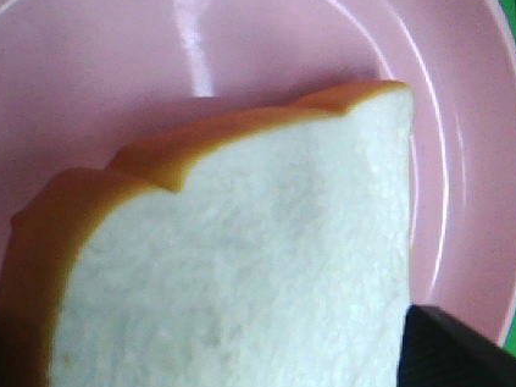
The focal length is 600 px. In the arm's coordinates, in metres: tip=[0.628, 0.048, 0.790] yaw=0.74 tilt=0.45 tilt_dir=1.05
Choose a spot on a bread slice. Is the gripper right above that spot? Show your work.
Bread slice: at (203, 299)
Where the gripper would land: (197, 350)
Gap right in the image ≈ 0.002 m
Gap up in the image ≈ 0.010 m
Image right, in the arm's axes = (cos(yaw), sin(yaw)) = (cos(0.74), sin(0.74)) = (0.738, 0.674)
Image up, in the arm's axes = (-sin(yaw), cos(yaw)) = (-0.674, 0.738)
Move = gap right × image right + gap up × image up = 0.002 × (0.738, 0.674) + 0.010 × (-0.674, 0.738) = (-0.005, 0.009) m
Goal = tip + move = (0.628, 0.048) + (-0.005, 0.009) = (0.623, 0.057) m
Distance to move = √((-0.005)² + 0.009²) = 0.010 m
Lined up (within 0.02 m)? 0.010 < 0.02, so yes
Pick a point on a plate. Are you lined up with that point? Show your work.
Plate: at (28, 49)
Where the gripper would land: (197, 350)
Gap right in the image ≈ -0.021 m
Gap up in the image ≈ 0.059 m
Image right, in the arm's axes = (cos(yaw), sin(yaw)) = (cos(0.74), sin(0.74)) = (0.738, 0.674)
Image up, in the arm's axes = (-sin(yaw), cos(yaw)) = (-0.674, 0.738)
Move = gap right × image right + gap up × image up = -0.021 × (0.738, 0.674) + 0.059 × (-0.674, 0.738) = (-0.055, 0.029) m
Goal = tip + move = (0.628, 0.048) + (-0.055, 0.029) = (0.573, 0.077) m
Distance to move = √((-0.055)² + 0.029²) = 0.062 m
Lined up (within 0.02 m)? 0.062 ≥ 0.02, so no
